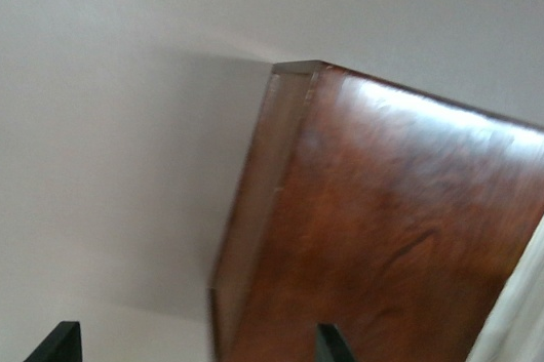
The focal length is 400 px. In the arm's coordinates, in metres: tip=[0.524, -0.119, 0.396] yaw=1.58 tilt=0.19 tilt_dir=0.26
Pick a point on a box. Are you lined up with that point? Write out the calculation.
Box: pixel (384, 250)
Where the gripper would land: (201, 160)
Error right in the image ≈ 0.174 m
Error up in the image ≈ -0.054 m
Image right, in the arm's axes = (cos(yaw), sin(yaw)) = (cos(1.58), sin(1.58)) = (-0.009, 1.000)
Image up, in the arm's axes = (-sin(yaw), cos(yaw)) = (-1.000, -0.009)
Move = error right × image right + error up × image up = 0.174 × (-0.009, 1.000) + (-0.054) × (-1.000, -0.009) = (0.052, 0.174) m
New position = tip + move = (0.524, -0.119) + (0.052, 0.174) = (0.576, 0.055) m
Distance to move = √(0.052² + 0.174²) = 0.182 m
Lined up (within 0.02 m)? 0.182 ≥ 0.02, so no
